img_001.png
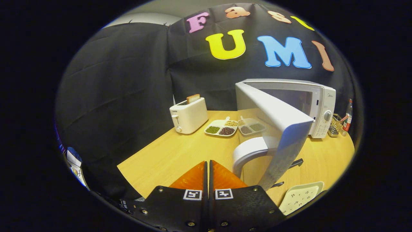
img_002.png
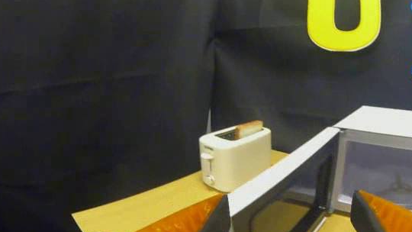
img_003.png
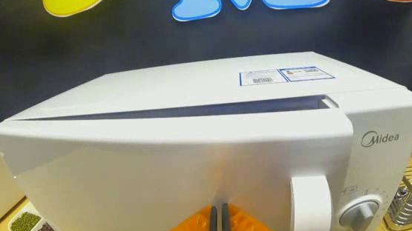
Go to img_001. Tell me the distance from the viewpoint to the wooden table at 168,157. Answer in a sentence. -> By my estimate, the wooden table at 168,157 is 38.3 cm from the camera.
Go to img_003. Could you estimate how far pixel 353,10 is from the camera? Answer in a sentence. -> The depth at pixel 353,10 is 39.6 cm.
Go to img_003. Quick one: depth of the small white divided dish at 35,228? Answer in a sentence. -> Relative to the camera, the small white divided dish at 35,228 sits at a depth of 31.4 cm.
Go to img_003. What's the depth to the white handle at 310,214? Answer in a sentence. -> The white handle at 310,214 has a depth from the camera of 10.3 cm.
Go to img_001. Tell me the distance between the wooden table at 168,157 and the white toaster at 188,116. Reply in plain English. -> Straight-line distance, the wooden table at 168,157 to the white toaster at 188,116: 23.5 cm.
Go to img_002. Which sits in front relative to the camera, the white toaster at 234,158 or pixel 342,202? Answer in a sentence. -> Comparing the white toaster at 234,158 and pixel 342,202, the smaller distance from the camera belongs to pixel 342,202.
